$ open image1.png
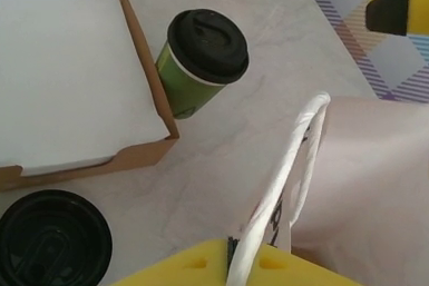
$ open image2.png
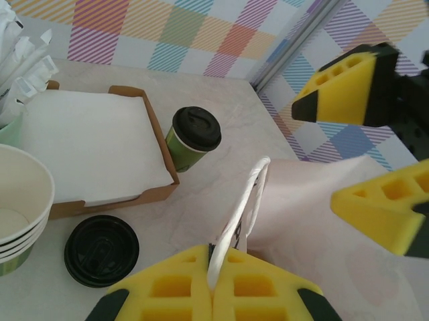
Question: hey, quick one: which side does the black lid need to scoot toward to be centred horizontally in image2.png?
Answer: right

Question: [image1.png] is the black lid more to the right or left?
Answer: left

